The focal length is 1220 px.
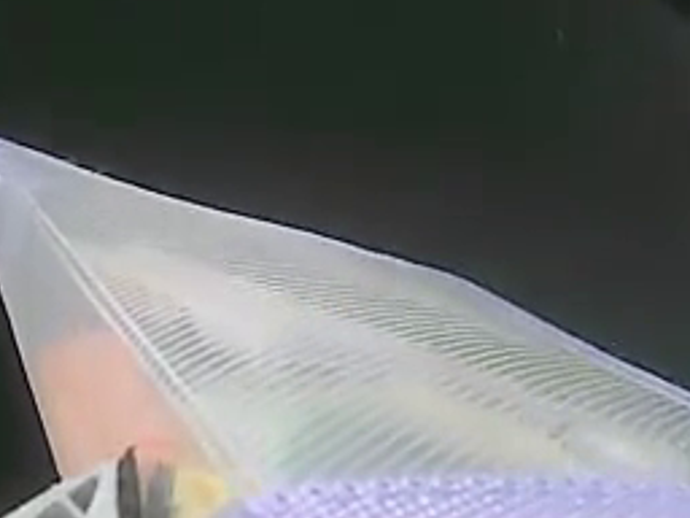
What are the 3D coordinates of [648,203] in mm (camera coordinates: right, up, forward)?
(110, 20, 452)

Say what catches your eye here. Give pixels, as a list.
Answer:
- mesh [98, 392]

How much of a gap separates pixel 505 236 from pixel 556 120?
0.05 m

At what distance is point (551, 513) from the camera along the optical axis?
4.55 inches

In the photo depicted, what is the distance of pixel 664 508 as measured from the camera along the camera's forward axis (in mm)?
123

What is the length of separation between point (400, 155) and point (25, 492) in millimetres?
164

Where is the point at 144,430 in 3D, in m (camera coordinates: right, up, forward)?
(-0.025, -0.021, 0.150)

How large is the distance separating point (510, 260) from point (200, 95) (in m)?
0.12

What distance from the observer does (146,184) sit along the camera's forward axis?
0.37 metres

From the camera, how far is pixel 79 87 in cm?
36.4

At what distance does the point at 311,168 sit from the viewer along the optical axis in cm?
39.4

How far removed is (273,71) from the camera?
39.5 centimetres

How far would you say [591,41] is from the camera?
0.46m

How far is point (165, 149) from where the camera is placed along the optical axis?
37.3 centimetres
